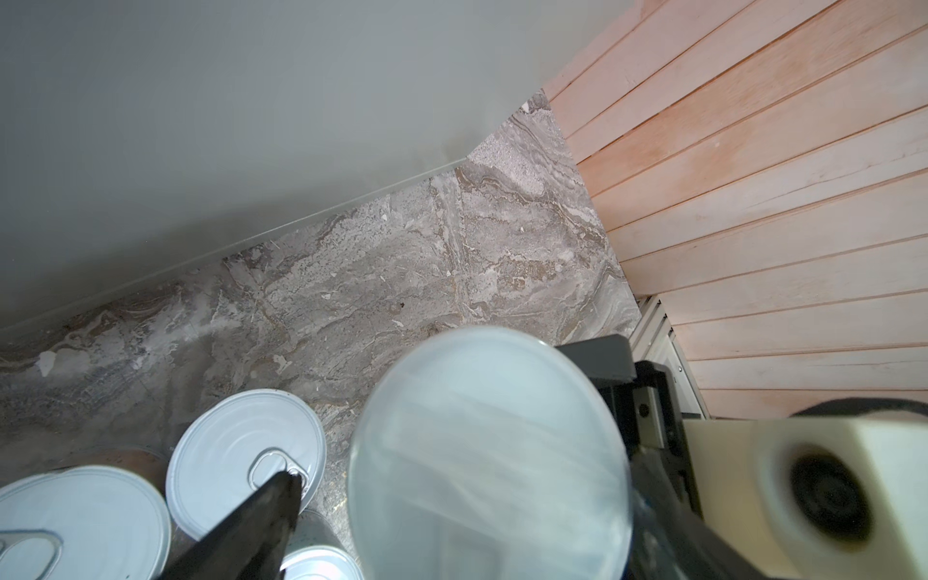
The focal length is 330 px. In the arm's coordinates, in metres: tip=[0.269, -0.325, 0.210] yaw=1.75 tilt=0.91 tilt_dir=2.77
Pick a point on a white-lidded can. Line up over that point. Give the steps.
White-lidded can: at (259, 436)
Where the gripper would land: (451, 487)
Gap right in the image ≈ -0.039 m
Gap up in the image ≈ 0.004 m
Image right, in the arm's axes = (cos(yaw), sin(yaw)) = (cos(1.75), sin(1.75)) = (-0.178, 0.984)
Image up, in the arm's axes = (-sin(yaw), cos(yaw)) = (-0.984, -0.178)
Move = gap right * image right + gap up * image up = -0.039 * (-0.178, 0.984) + 0.004 * (-0.984, -0.178) = (0.003, -0.039) m
Goal = tip + move = (0.269, -0.325) + (0.003, -0.039) = (0.272, -0.364) m
Length of the move = sqrt(0.003^2 + (-0.039)^2) = 0.039 m
Lined up already (within 0.02 m)? 0.039 >= 0.02, so no
